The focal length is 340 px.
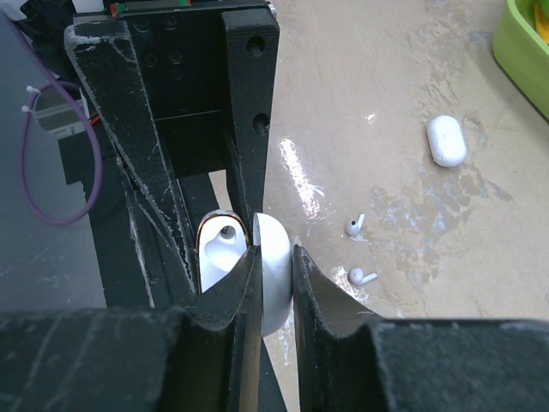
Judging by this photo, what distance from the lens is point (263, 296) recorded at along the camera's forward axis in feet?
0.437

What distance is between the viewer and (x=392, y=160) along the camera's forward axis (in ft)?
1.385

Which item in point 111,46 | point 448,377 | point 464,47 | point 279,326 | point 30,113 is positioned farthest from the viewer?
point 464,47

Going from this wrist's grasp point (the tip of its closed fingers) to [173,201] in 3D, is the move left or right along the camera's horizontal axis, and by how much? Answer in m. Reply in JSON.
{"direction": "left", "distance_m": 0.046}

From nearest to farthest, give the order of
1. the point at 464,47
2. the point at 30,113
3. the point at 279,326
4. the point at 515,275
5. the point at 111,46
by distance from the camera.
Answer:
the point at 111,46 < the point at 279,326 < the point at 515,275 < the point at 30,113 < the point at 464,47

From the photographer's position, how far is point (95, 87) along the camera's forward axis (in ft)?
0.400

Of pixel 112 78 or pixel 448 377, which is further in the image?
pixel 112 78

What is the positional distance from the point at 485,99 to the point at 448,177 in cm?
13.0

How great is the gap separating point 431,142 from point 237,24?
13.88 inches

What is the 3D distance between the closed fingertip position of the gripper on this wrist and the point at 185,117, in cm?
8.1

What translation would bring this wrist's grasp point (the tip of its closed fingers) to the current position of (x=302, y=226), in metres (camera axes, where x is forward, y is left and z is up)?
(0.250, -0.026, 0.000)

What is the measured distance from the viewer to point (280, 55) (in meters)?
0.470

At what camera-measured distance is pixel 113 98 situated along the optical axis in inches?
4.96

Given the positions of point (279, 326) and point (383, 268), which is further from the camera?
point (383, 268)

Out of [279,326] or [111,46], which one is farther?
[279,326]

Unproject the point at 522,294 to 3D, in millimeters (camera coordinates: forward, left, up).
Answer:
(373, -270, -93)

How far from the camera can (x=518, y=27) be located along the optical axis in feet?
1.284

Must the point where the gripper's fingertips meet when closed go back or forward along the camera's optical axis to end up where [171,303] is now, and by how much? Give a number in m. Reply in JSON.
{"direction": "forward", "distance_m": 0.221}

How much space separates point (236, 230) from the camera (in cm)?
14.7

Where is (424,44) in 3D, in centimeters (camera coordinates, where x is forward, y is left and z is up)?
(47.3, -20.2, 23.7)

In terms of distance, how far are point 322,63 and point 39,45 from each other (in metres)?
0.326

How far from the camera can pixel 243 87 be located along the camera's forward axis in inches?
5.54

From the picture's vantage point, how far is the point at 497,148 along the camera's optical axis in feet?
1.394

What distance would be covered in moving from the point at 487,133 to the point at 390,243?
0.656 feet

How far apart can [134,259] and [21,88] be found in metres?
0.298

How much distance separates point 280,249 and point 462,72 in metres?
0.457

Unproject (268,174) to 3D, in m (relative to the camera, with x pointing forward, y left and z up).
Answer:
(0.418, 0.016, 0.045)
